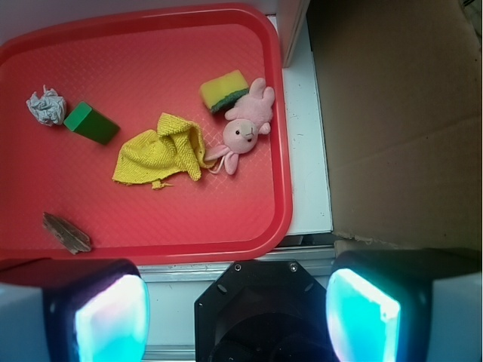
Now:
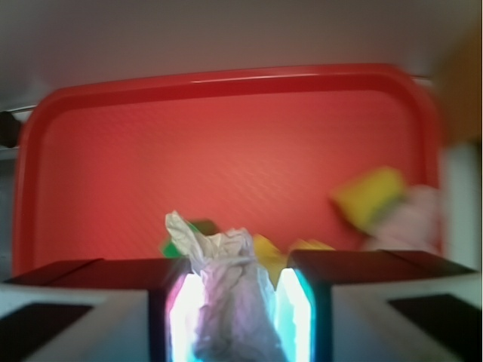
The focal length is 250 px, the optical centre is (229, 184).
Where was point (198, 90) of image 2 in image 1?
[94, 31]
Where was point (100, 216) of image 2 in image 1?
[19, 136]
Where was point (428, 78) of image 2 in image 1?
[275, 13]
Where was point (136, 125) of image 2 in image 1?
[47, 63]
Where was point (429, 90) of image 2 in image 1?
[275, 21]
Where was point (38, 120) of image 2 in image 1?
out of view
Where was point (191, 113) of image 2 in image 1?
[90, 50]
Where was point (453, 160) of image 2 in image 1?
[295, 72]
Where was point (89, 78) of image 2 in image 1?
[13, 30]
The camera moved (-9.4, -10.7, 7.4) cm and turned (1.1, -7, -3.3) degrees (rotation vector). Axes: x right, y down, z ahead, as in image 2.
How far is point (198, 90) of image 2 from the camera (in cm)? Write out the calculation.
Same point in image 1: (94, 31)
Lens distortion: too large to triangulate
Estimated depth ≈ 25.9 cm
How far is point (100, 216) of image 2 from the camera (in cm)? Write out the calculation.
Same point in image 1: (19, 136)
Lens distortion: too large to triangulate
Estimated depth ≈ 26.7 cm
